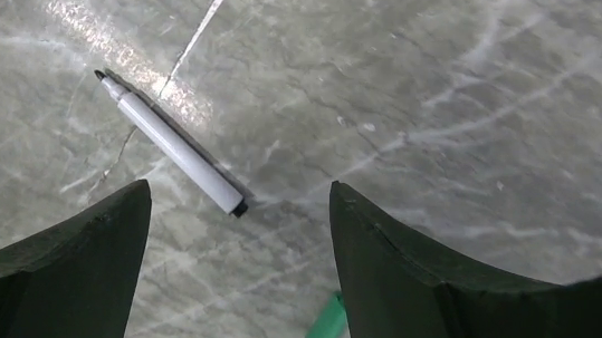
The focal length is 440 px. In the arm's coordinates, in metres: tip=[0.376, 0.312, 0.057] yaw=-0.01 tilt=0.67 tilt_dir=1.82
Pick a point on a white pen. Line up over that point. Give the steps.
White pen: at (131, 105)
Going straight down, the gripper lands at: (260, 159)
Gap right in the image: about -0.055 m
Gap up in the image: about 0.022 m
Image right, in the arm's axes = (cos(yaw), sin(yaw)) = (cos(-0.01), sin(-0.01)) = (1.000, -0.010)
Image up, in the arm's axes = (-sin(yaw), cos(yaw)) = (0.010, 1.000)
Move = gap right * image right + gap up * image up = -0.055 * (1.000, -0.010) + 0.022 * (0.010, 1.000) = (-0.055, 0.023) m
New position = tip + move = (0.376, 0.312) + (-0.055, 0.023) = (0.321, 0.335) m
Distance to move = sqrt((-0.055)^2 + 0.023^2) = 0.060 m
Lined up already (within 0.02 m)? 0.060 >= 0.02, so no
